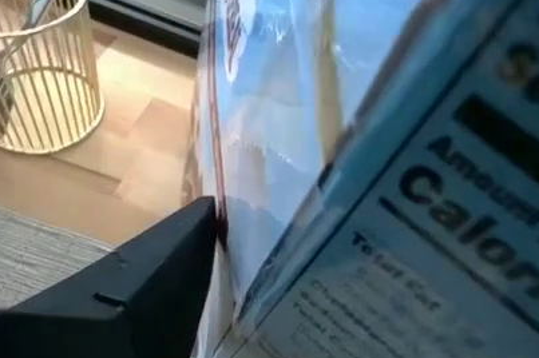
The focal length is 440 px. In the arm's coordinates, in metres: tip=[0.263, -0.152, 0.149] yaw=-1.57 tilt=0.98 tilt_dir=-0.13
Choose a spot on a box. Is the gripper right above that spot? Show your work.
Box: at (472, 246)
Going straight down, the gripper lands at: (253, 346)
Gap right in the image ≈ 0.003 m
Gap up in the image ≈ -0.027 m (measured in the arm's xy plane; from this camera angle, the point appears above the landing spot)
Image right, in the arm's axes = (cos(yaw), sin(yaw)) = (cos(-1.57), sin(-1.57)) = (0.001, -1.000)
Image up, in the arm's axes = (-sin(yaw), cos(yaw)) = (1.000, 0.001)
Move = gap right × image right + gap up × image up = 0.003 × (0.001, -1.000) + (-0.027) × (1.000, 0.001) = (-0.027, -0.003) m
Target = tip + move = (0.263, -0.152) + (-0.027, -0.003) = (0.236, -0.155) m
Distance to move = √((-0.027)² + (-0.003)²) = 0.027 m
Lined up (within 0.02 m)? 0.027 ≥ 0.02, so no
